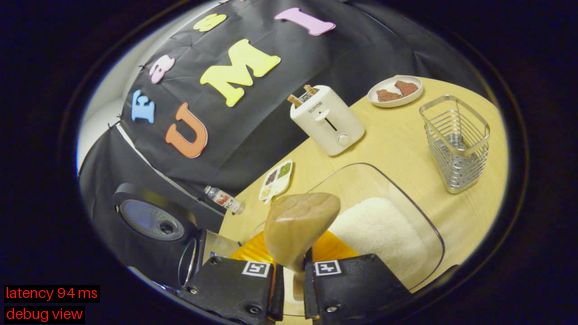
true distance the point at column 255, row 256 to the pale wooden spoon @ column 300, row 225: 0.052 metres
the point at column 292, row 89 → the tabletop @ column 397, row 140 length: 0.494 metres
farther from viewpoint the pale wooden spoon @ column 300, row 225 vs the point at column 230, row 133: the point at column 230, row 133
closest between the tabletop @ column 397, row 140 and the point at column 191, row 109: the tabletop @ column 397, row 140
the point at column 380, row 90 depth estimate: 0.382 metres
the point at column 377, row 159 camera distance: 0.267 metres
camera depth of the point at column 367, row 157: 0.294 metres
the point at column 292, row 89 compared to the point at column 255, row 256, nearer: the point at column 255, row 256
